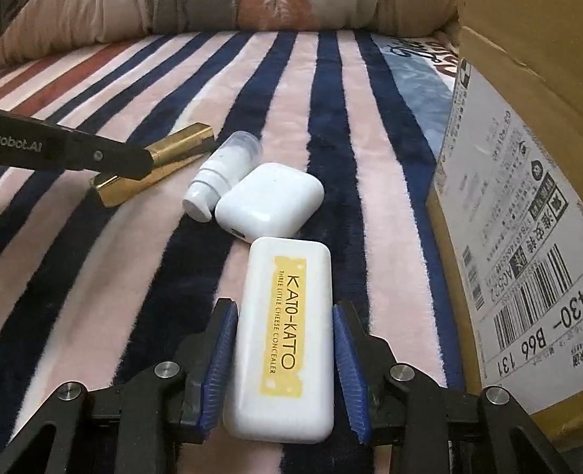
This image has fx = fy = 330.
How far off is the white concealer case at (x=284, y=337) from whoever took this picture?
(1) 12.5 inches (2) 2.4 inches (3) 7.2 inches (4) 4.2 inches

(4) 4.2 inches

From the camera's point of view, which is nearer: the surface at (x=165, y=29) or the small white bottle at (x=221, y=174)?
(1) the surface at (x=165, y=29) (2) the small white bottle at (x=221, y=174)

(2) the small white bottle at (x=221, y=174)

Guess how far the surface at (x=104, y=61) is from the lens.
(1) 15.4 inches (2) 31.4 inches (3) 3.7 inches (4) 7.5 inches

(1) 15.4 inches

Q: distance between the small white bottle at (x=221, y=174) and the surface at (x=254, y=304)?
(1) 2.3 inches (2) 4.9 inches (3) 3.3 inches (4) 1.5 inches

(3) 3.3 inches

what is distance of the earbud case at (x=270, y=201) to the camera
(1) 1.3 inches (2) 6.2 inches (3) 2.8 inches

(2) 6.2 inches

